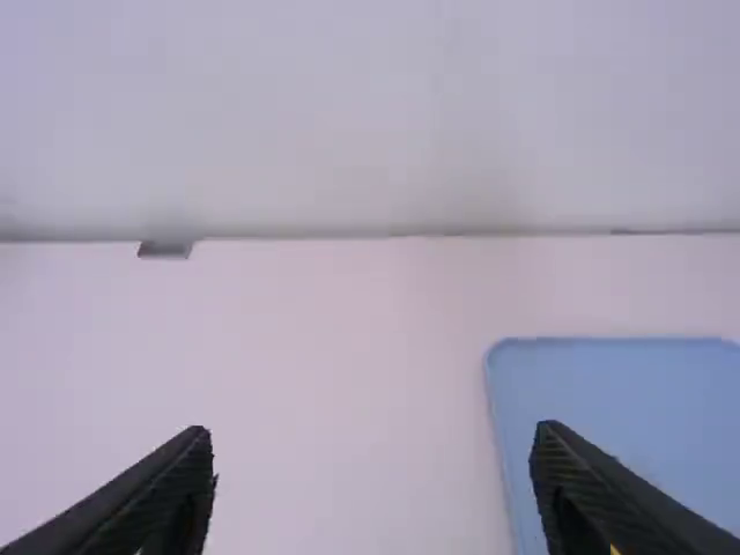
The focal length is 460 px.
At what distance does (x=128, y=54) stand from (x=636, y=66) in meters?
0.483

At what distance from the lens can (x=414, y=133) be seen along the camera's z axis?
48.6 cm

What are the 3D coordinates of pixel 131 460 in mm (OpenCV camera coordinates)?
(-206, 153, 385)

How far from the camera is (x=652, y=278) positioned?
0.523 m

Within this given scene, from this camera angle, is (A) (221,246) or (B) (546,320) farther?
(A) (221,246)

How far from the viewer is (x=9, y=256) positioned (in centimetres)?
54.8

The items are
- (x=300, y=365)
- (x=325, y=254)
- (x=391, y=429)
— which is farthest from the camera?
(x=325, y=254)

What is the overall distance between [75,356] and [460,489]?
39.3 centimetres

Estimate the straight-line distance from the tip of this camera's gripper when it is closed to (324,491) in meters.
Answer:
0.310

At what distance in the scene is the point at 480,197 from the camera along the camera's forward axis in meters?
0.550

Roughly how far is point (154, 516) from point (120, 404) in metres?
0.409

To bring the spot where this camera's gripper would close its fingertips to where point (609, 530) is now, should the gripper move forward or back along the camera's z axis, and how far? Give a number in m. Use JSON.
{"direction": "back", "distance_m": 0.030}

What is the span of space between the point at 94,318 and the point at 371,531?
1.192 ft

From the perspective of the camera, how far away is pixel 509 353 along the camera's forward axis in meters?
0.451

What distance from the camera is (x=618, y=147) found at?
1.640 feet

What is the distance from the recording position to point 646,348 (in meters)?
0.457

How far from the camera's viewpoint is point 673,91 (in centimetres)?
45.3

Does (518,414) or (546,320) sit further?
(546,320)

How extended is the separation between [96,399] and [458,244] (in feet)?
1.381

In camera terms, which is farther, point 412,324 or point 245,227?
point 245,227

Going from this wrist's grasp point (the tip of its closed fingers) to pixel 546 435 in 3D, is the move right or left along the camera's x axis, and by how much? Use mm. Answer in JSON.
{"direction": "right", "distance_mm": 33}

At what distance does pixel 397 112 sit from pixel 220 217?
257 mm

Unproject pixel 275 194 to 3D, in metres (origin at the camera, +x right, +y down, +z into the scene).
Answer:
(-0.115, -0.106, 0.545)

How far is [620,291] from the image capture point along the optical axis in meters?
0.510

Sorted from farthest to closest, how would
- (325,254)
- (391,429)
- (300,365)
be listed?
(325,254)
(300,365)
(391,429)

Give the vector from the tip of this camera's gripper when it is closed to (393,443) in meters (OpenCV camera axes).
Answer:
(0.019, 0.105, 0.301)

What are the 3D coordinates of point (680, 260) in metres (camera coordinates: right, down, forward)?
(0.373, -0.027, 0.542)
